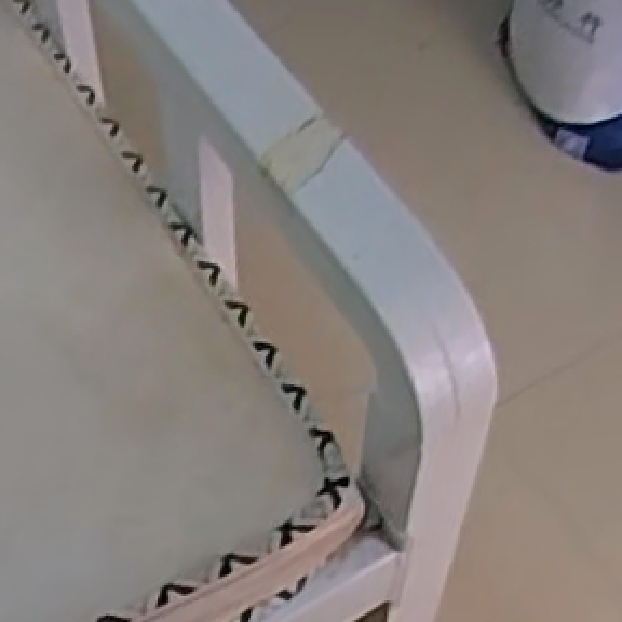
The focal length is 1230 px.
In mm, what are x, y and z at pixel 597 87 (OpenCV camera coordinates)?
(308, -240, 1312)

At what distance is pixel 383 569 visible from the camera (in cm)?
75.5

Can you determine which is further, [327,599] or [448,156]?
[448,156]

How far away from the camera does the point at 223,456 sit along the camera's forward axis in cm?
77.1

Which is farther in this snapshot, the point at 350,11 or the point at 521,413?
the point at 350,11

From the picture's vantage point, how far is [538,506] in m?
1.180

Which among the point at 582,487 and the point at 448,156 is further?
the point at 448,156

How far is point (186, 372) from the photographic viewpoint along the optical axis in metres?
0.805

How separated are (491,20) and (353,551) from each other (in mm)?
886

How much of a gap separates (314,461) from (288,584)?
75mm

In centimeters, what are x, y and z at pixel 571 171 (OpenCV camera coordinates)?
(29.8, -16.0, 140.0)

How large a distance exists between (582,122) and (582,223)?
0.370 feet

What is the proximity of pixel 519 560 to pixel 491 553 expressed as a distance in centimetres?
2.7

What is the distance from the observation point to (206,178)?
2.632 ft

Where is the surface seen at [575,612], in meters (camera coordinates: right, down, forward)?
(0.240, 0.273, 1.116)

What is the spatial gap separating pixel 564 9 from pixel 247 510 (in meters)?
0.763

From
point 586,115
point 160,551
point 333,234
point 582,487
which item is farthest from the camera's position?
point 586,115

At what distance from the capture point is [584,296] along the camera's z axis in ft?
4.343

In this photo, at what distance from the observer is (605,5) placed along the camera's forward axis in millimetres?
1234

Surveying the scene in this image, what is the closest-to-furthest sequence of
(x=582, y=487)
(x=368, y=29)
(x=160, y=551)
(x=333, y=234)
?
(x=333, y=234)
(x=160, y=551)
(x=582, y=487)
(x=368, y=29)

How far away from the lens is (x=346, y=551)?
742 millimetres

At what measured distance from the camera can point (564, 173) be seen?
1400mm

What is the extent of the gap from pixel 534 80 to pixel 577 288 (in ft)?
0.806
